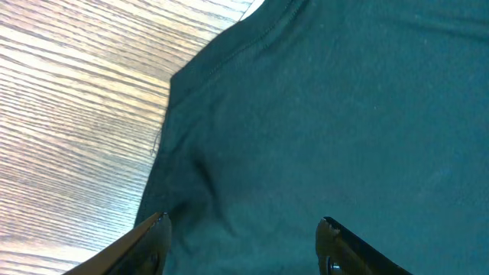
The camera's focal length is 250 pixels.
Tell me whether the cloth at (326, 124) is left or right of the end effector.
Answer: Right!
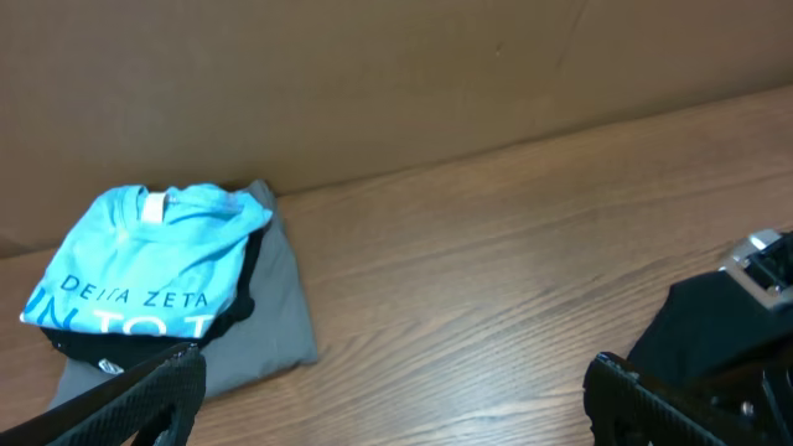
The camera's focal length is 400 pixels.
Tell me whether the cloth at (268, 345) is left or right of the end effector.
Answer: Left!
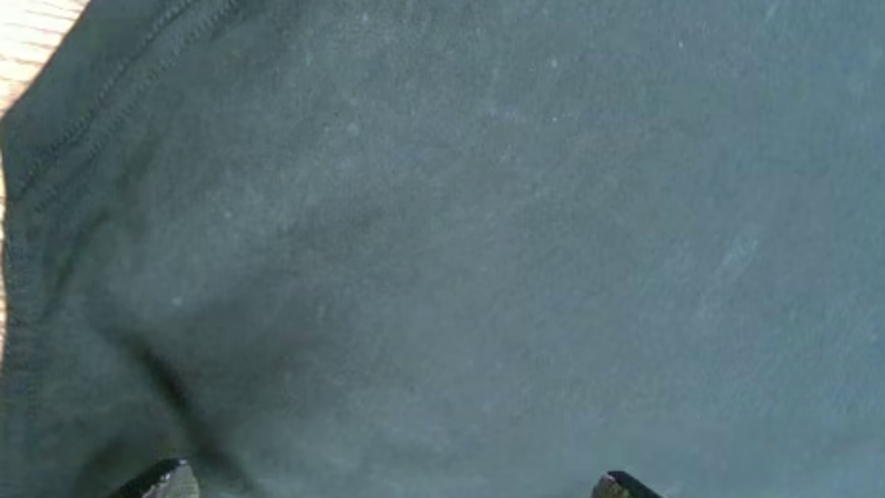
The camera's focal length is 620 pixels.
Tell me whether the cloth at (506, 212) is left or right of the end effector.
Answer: Right!
